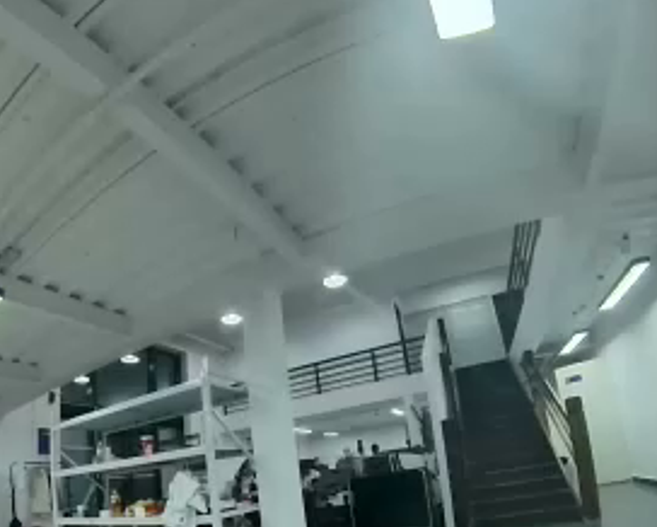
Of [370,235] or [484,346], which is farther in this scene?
[484,346]

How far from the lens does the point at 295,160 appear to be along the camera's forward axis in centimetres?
219.3

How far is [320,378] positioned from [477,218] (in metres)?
6.948

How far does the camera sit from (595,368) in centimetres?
486.6

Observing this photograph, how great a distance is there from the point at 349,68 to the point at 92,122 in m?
1.199

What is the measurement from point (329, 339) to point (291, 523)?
7.048 metres

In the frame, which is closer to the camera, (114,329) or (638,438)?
(114,329)

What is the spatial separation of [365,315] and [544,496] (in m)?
6.253

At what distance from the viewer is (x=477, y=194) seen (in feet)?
8.176

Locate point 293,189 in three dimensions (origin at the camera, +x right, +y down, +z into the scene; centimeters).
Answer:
(-21.4, -46.1, 238.7)

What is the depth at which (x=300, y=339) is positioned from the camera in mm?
9262

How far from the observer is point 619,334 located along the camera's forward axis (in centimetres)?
426.9

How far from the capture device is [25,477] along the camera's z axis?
411.8 centimetres

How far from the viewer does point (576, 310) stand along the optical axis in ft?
14.999

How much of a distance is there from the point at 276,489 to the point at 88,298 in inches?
92.23

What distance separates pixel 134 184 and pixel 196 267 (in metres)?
0.971

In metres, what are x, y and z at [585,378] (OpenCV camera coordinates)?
(4.087, 1.506, 4.885)

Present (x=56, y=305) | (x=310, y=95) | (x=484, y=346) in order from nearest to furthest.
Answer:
(x=310, y=95) → (x=56, y=305) → (x=484, y=346)

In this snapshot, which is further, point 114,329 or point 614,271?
point 614,271

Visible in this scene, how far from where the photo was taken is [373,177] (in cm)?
238.5

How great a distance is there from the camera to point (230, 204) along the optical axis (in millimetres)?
2136

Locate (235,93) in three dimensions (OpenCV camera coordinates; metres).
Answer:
(-0.422, -0.815, 1.770)

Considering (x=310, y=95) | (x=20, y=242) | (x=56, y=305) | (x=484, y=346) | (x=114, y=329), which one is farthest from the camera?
(x=484, y=346)
